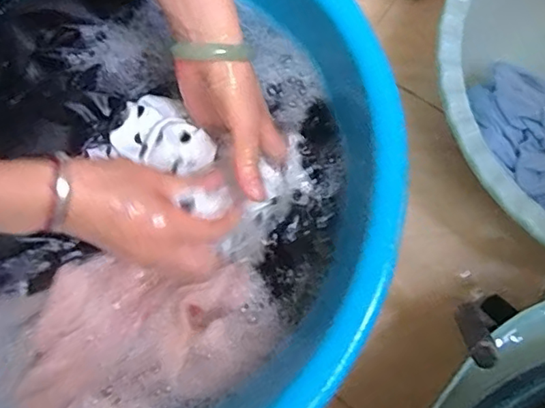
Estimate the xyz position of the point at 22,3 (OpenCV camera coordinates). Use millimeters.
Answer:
(-228, -189, 511)

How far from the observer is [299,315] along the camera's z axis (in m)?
0.465

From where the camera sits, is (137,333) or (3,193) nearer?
(3,193)

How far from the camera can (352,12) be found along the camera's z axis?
0.414 meters

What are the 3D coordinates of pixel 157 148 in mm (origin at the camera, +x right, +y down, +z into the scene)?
(-93, -50, 470)

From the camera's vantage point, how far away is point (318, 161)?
0.481 metres

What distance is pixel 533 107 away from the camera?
46.7 centimetres

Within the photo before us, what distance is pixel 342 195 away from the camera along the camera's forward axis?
47.5 centimetres

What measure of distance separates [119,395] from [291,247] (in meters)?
0.169

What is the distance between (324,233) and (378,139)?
0.363 feet

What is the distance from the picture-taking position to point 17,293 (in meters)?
0.476

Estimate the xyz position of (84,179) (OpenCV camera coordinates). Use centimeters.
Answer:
(-12.4, -2.0, 39.0)

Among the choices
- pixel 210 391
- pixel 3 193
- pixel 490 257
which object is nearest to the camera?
pixel 3 193

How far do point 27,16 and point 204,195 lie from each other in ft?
0.823

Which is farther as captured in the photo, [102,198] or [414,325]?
[414,325]

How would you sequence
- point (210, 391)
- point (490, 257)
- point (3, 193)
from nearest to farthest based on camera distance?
point (3, 193) < point (210, 391) < point (490, 257)

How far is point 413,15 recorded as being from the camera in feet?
1.919

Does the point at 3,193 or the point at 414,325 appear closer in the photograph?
the point at 3,193

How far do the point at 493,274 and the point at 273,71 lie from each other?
0.956 feet

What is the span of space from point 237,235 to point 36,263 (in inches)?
6.35

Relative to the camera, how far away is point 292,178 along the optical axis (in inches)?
19.00

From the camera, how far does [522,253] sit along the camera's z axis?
0.527m

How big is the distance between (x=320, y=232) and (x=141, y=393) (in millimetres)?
182
